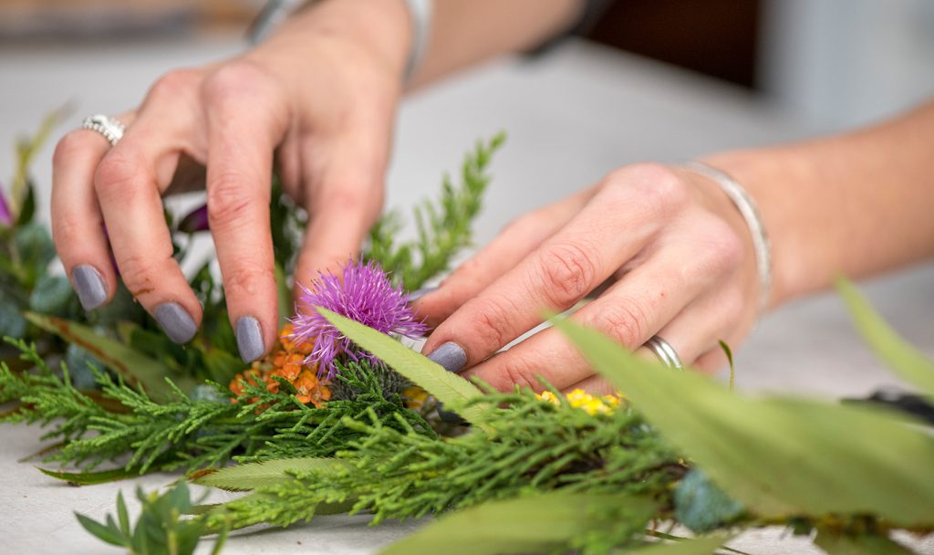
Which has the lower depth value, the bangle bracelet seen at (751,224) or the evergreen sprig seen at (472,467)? The evergreen sprig
